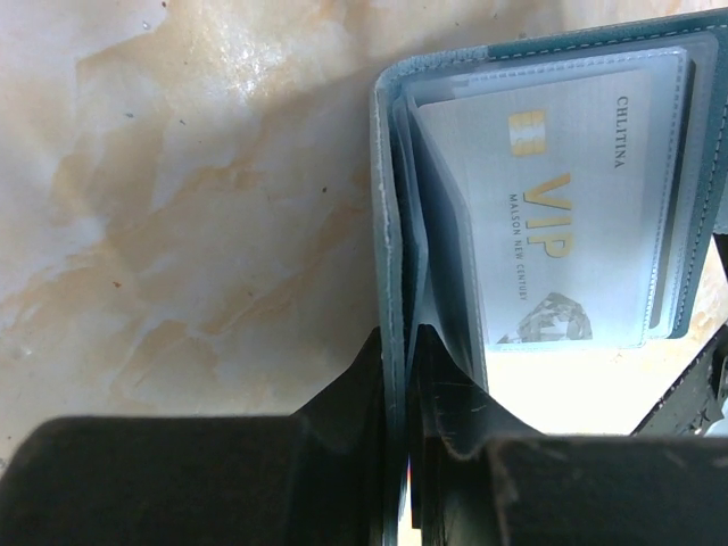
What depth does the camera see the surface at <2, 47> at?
Roughly 8.4 centimeters from the viewpoint.

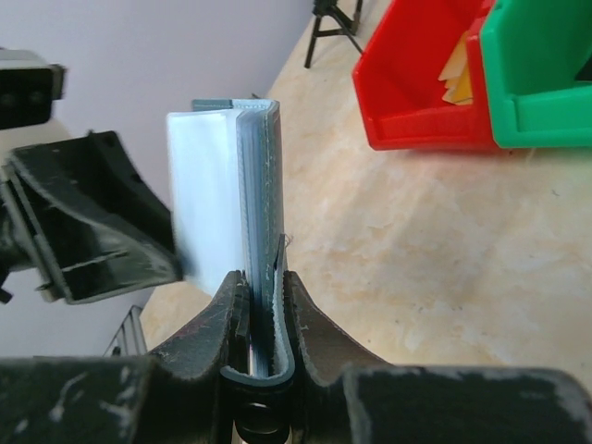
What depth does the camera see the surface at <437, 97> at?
Roughly 35.4 centimeters from the viewpoint.

